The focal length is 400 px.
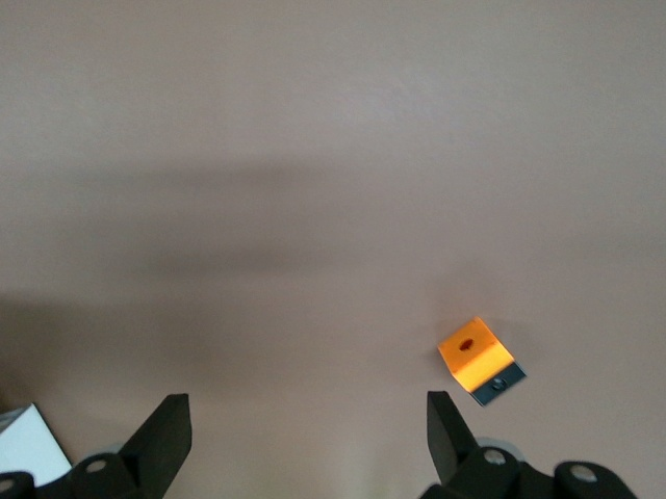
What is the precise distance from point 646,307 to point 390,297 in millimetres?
358

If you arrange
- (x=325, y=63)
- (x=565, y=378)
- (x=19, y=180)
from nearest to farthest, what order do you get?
(x=325, y=63) → (x=19, y=180) → (x=565, y=378)

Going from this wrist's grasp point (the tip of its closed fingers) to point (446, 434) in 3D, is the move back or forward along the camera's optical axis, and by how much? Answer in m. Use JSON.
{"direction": "back", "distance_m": 0.044}

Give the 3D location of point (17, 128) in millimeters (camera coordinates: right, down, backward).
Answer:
(-381, -147, -477)

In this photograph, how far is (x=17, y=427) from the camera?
1.771ft

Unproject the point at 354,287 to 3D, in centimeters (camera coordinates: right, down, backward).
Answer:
(2.5, 4.9, -54.0)

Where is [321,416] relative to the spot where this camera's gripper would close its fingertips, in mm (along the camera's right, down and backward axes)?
(-11, 186, -433)

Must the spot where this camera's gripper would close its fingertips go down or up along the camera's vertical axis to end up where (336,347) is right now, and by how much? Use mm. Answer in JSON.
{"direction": "down", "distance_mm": 76}

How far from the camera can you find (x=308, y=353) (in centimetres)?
56.7

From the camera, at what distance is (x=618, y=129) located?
0.488 m

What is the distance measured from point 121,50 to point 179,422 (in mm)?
468

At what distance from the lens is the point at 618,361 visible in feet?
1.895

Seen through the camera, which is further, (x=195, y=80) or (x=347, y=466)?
(x=347, y=466)

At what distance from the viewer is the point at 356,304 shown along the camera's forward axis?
0.547 meters

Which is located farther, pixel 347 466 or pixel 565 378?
pixel 347 466

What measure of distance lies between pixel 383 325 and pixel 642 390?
0.404m

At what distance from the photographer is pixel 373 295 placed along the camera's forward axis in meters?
0.544

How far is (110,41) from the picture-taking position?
45.3cm

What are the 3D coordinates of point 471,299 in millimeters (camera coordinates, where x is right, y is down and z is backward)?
(186, 67, -548)

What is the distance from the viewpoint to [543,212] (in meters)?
0.515

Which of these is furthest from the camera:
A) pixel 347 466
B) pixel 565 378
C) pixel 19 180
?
pixel 347 466

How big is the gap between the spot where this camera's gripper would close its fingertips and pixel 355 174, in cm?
37.1

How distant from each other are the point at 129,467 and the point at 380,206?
43.1 centimetres

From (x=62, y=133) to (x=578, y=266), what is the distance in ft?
2.217

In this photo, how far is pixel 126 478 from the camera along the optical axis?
10.0 cm

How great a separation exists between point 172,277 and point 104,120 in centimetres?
20.8
